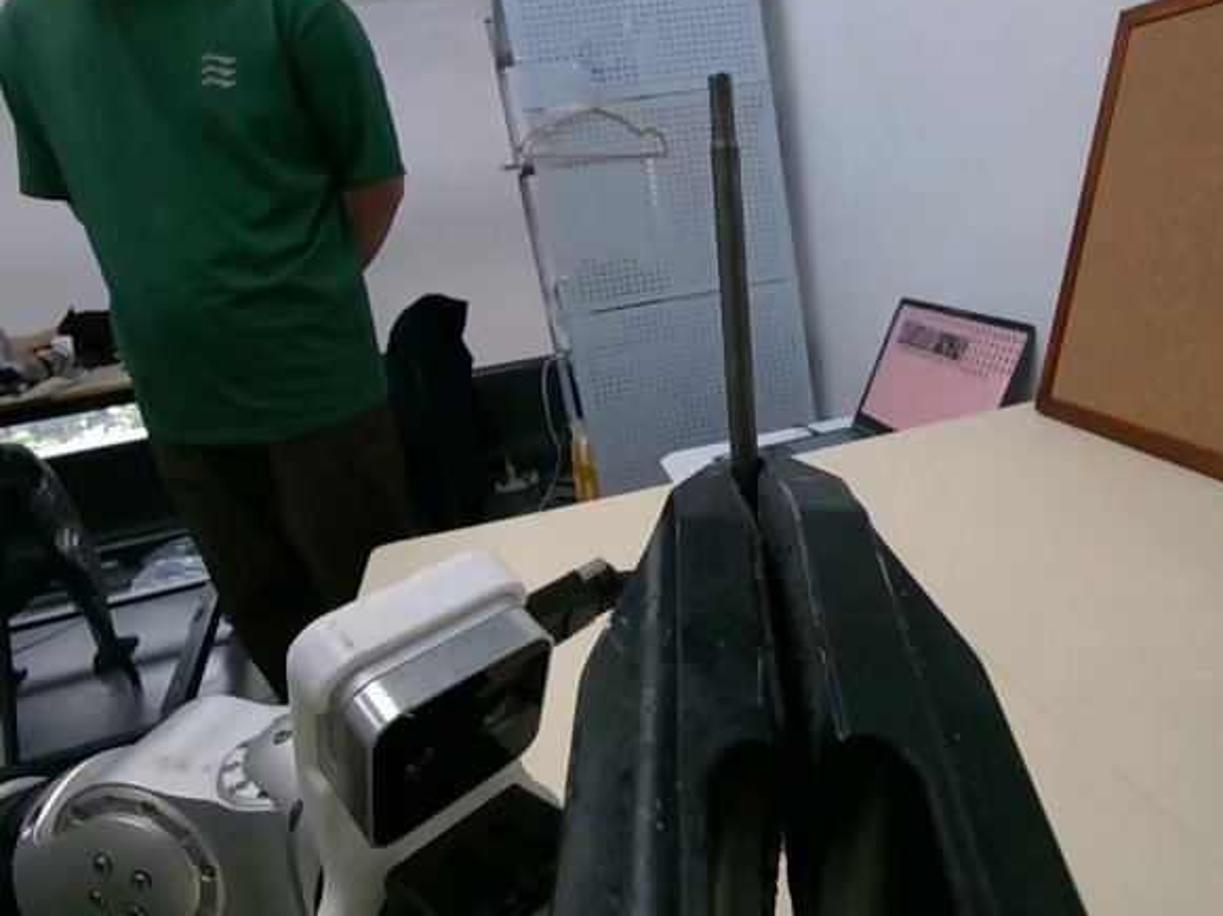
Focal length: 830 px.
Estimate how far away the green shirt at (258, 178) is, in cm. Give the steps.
Real span ≈ 40.0 cm
Endpoints: (80, 218), (397, 148)
Span in the image = √((397 - 80)² + (218 - 148)²) = 325 px
Depth = focal length · real span / span in the image = 830 · 40.0 / 325 = 102.2 cm
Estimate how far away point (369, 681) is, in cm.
14.6
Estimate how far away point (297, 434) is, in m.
1.140
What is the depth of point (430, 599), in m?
0.162
